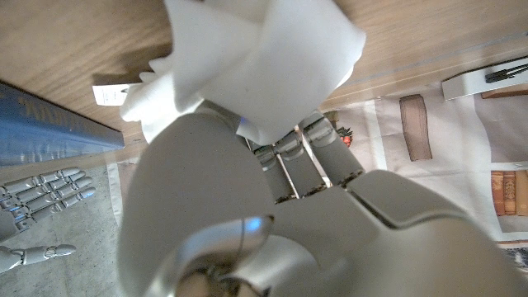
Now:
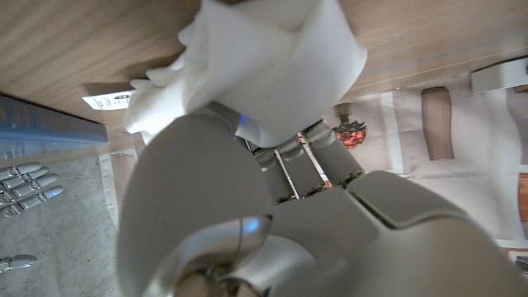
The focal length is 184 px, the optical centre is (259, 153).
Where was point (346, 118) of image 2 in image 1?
[334, 124]
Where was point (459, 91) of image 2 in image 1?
[432, 98]
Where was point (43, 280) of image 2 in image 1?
[52, 284]
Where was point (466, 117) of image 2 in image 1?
[440, 121]
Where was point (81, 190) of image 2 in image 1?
[89, 198]
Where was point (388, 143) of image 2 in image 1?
[373, 146]
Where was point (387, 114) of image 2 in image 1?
[370, 120]
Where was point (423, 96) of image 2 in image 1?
[401, 103]
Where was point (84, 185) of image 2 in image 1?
[92, 193]
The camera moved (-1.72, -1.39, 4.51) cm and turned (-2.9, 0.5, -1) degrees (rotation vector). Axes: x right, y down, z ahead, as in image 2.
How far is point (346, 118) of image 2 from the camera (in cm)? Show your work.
Same point in image 1: (334, 124)
Lens distortion: small
Corrected for the turn = (334, 124) rotated by (2.9, -0.5, 1) degrees = (333, 116)
Shift in x = 333 - 346 = -13 px
Pixels from centre = 333 - 259 = 74 px
Depth = (focal length · move right - pixels from centre · move ahead) / shift = (184 · (-1.72) - 74 · 4.51) / (-13) = (-316.48 - 333.74) / (-13) = -650.22 / (-13) = 50.0 cm
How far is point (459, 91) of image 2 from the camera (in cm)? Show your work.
Same point in image 1: (432, 98)
Lens distortion: small, but non-square pixels can throw off triangulation
Depth ≈ 41.7 cm
